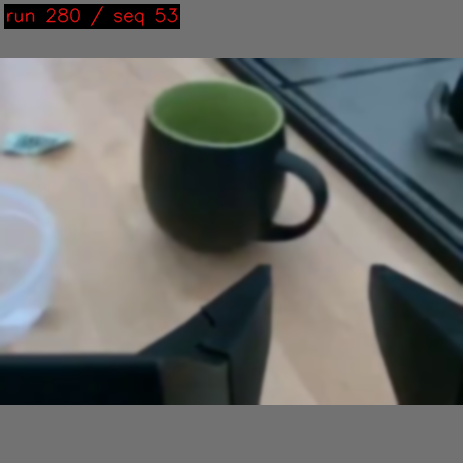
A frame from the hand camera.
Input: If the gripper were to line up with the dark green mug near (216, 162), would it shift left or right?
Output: Left, judging by the image.
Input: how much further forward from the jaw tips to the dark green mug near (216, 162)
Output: I'd say 4.6 inches.
